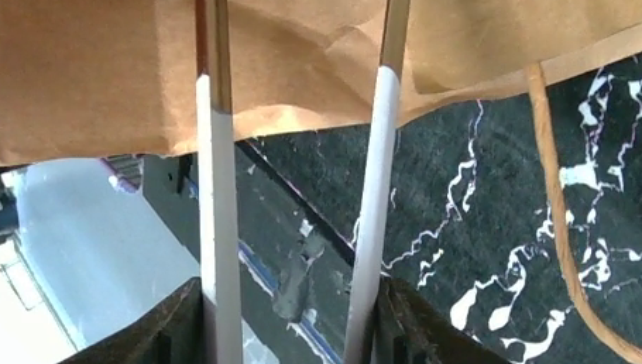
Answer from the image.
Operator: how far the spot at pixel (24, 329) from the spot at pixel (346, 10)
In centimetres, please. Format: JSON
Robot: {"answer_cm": 263.5}
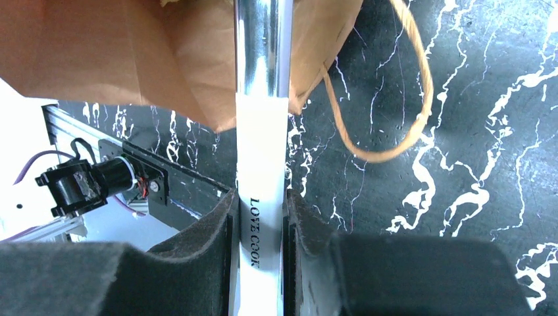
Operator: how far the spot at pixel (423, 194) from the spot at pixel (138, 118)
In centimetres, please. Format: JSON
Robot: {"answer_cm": 43.6}
